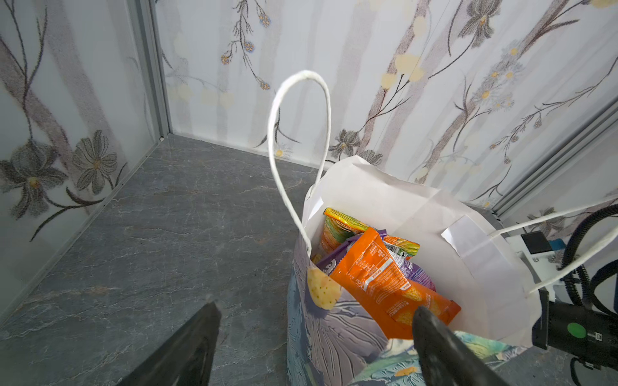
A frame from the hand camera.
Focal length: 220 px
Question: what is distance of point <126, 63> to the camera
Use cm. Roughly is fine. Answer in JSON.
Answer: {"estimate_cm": 43}

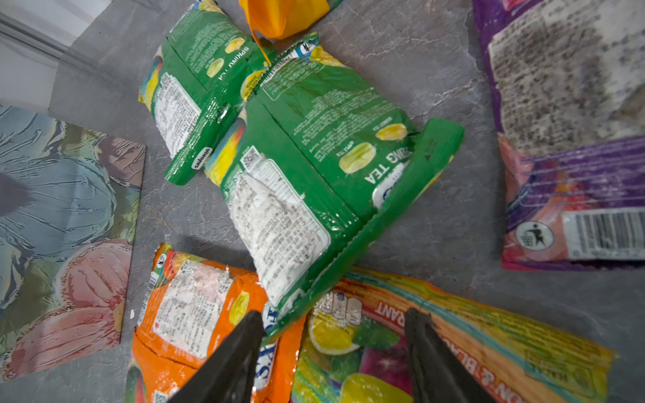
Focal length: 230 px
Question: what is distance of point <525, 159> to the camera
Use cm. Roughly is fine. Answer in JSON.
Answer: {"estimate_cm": 9}

